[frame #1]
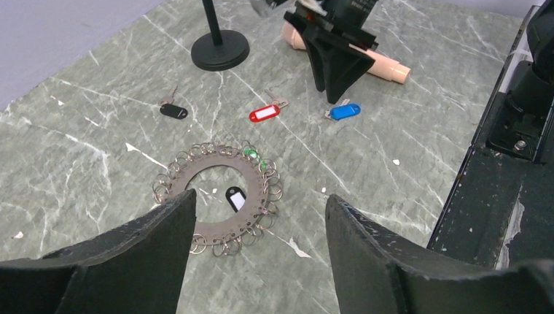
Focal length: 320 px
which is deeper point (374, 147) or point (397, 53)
point (397, 53)
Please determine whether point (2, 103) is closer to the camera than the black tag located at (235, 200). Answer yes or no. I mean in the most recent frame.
no
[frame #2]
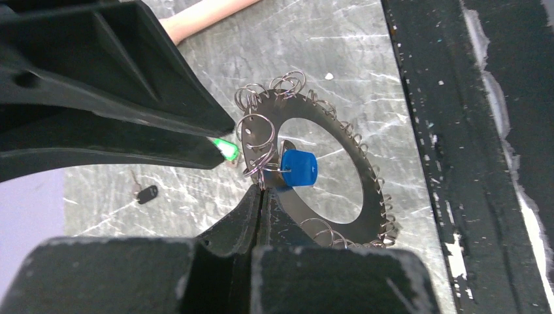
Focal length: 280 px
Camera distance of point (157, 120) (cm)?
12.5 centimetres
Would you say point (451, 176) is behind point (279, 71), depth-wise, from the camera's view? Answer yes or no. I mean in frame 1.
no
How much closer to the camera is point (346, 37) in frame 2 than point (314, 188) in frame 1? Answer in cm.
8.1 centimetres
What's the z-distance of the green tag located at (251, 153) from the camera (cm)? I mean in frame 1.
44.4 centimetres
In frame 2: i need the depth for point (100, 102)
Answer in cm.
11.7 centimetres
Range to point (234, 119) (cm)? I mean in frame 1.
49.1 centimetres
